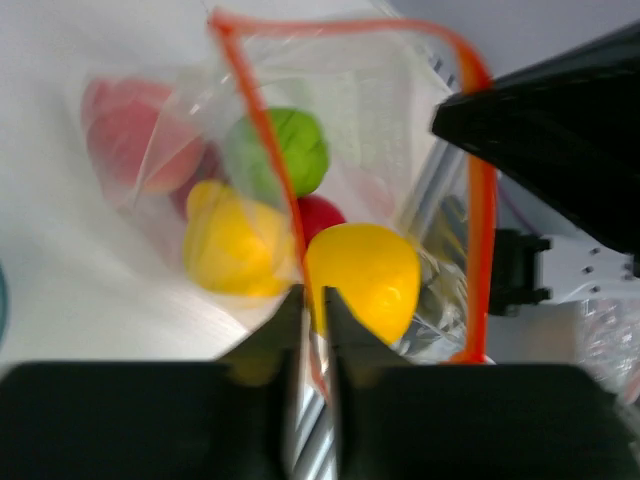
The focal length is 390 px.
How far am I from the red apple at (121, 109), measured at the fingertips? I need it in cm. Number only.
29.3
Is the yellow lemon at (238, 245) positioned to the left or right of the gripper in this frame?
left
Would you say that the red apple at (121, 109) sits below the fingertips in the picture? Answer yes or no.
No
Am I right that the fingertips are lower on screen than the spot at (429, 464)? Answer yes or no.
No
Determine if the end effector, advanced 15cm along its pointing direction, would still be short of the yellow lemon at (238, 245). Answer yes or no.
No
